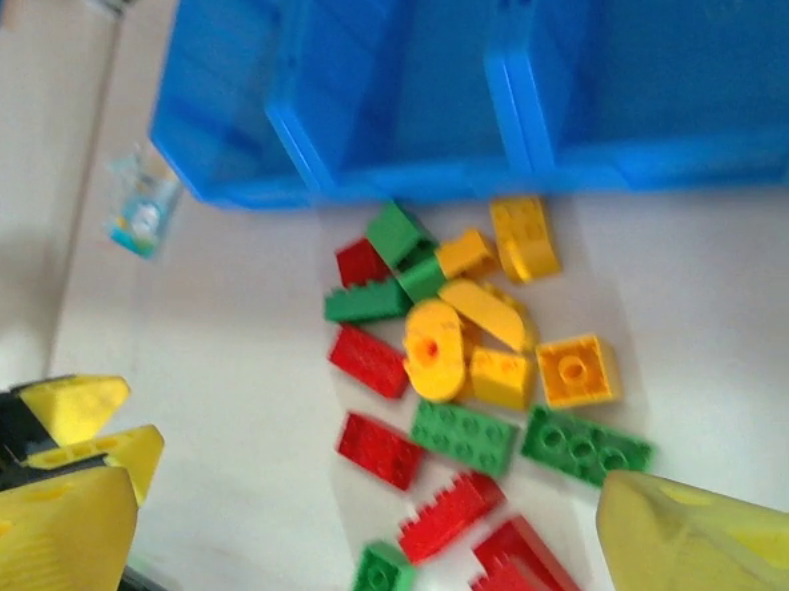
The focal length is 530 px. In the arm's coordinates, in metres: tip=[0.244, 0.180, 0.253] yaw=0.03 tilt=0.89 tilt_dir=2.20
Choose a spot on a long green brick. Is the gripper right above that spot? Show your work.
Long green brick: at (580, 447)
Where the gripper would land: (608, 454)
Gap right in the picture ≈ -0.014 m
Gap up in the picture ≈ 0.002 m
Picture right, in the arm's axes = (cos(yaw), sin(yaw)) = (cos(0.03), sin(0.03)) = (1.000, 0.030)
Picture up, in the arm's axes = (-sin(yaw), cos(yaw)) = (-0.030, 1.000)
Move = gap right × picture right + gap up × picture up = -0.014 × (1.000, 0.030) + 0.002 × (-0.030, 1.000) = (-0.014, 0.002) m
Goal = tip + move = (0.244, 0.180) + (-0.014, 0.002) = (0.230, 0.182) m
Distance to move = √((-0.014)² + 0.002²) = 0.014 m
Lined up (within 0.02 m)? 0.014 < 0.02, so yes
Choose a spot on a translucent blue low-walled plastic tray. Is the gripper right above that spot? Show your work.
Translucent blue low-walled plastic tray: at (304, 95)
Where the gripper would land: (608, 454)
Gap right in the picture ≈ -0.147 m
Gap up in the picture ≈ 0.223 m
Picture right, in the arm's axes = (cos(yaw), sin(yaw)) = (cos(0.03), sin(0.03)) = (1.000, 0.030)
Picture up, in the arm's axes = (-sin(yaw), cos(yaw)) = (-0.030, 1.000)
Move = gap right × picture right + gap up × picture up = -0.147 × (1.000, 0.030) + 0.223 × (-0.030, 1.000) = (-0.154, 0.219) m
Goal = tip + move = (0.244, 0.180) + (-0.154, 0.219) = (0.090, 0.399) m
Distance to move = √((-0.154)² + 0.219²) = 0.268 m
Lined up (within 0.02 m)? 0.268 ≥ 0.02, so no
